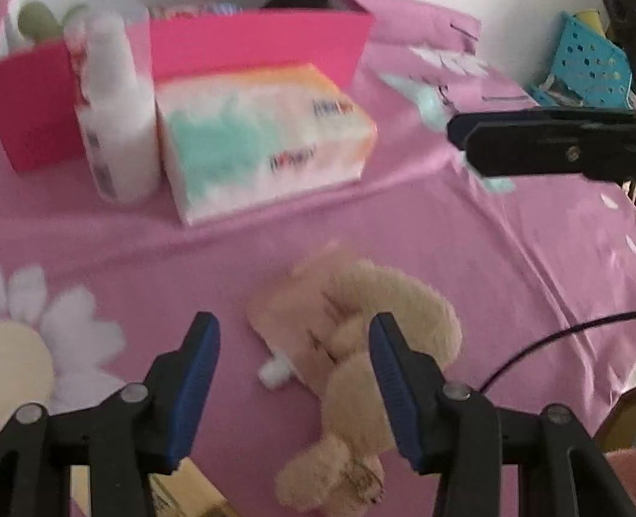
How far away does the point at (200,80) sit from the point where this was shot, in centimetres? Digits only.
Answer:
20.0
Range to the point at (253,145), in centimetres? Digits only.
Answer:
18.2
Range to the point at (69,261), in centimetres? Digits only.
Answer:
16.9
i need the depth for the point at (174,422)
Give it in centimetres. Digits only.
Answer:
7.0
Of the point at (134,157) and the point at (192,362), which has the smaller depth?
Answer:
point at (192,362)
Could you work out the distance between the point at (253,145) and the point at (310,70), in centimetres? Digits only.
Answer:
10.1
